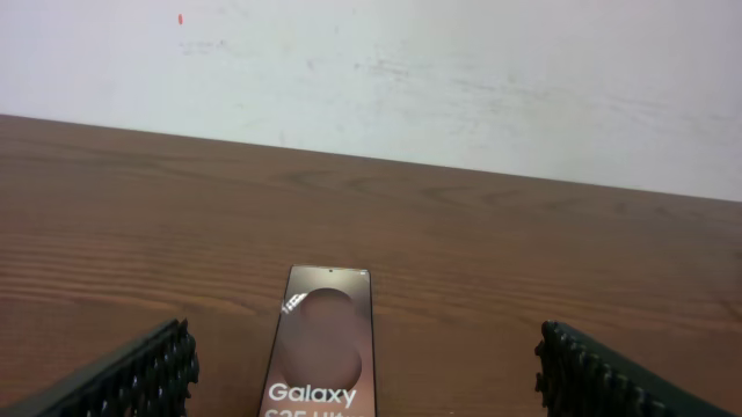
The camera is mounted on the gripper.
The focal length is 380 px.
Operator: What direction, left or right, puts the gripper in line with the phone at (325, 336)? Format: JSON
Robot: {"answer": "left"}
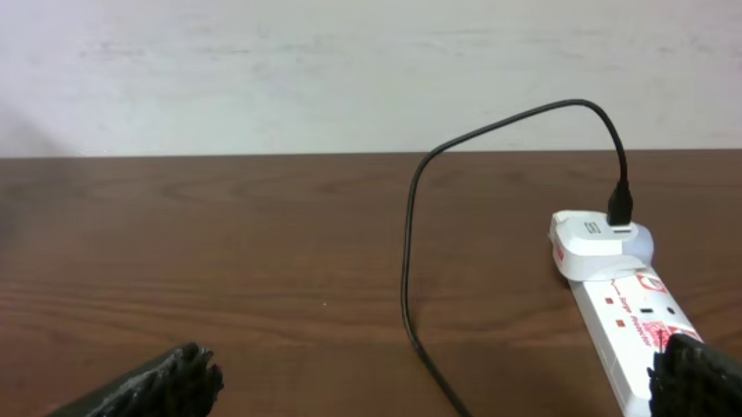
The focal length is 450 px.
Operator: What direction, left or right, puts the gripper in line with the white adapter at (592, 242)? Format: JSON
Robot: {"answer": "right"}
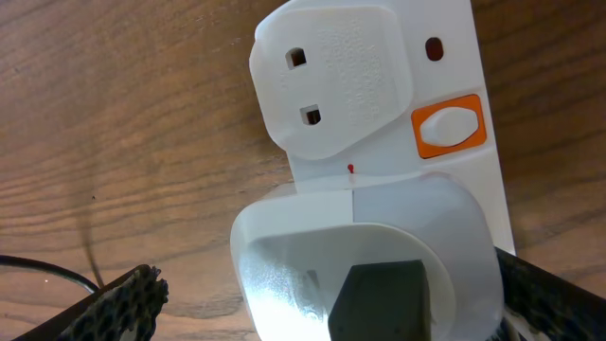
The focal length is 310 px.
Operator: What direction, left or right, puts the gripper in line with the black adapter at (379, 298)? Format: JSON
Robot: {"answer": "right"}
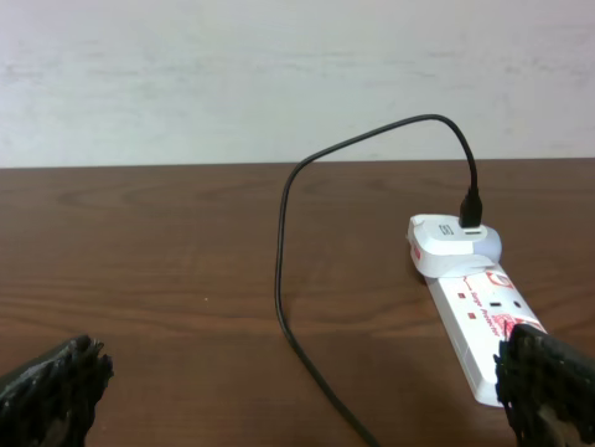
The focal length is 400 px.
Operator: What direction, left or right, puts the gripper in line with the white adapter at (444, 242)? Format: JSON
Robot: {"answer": "right"}
